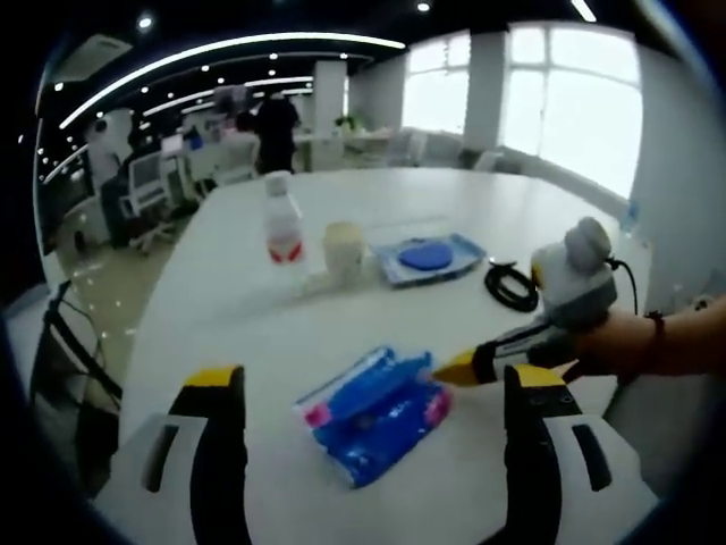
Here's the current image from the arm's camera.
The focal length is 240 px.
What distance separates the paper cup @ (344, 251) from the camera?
33.1 cm
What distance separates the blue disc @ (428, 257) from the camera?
42.7 cm
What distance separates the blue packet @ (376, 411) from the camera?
18.3 cm
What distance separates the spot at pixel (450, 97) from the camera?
286.1 cm
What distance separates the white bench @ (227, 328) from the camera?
27.6 cm
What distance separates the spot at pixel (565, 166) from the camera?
170.6 cm
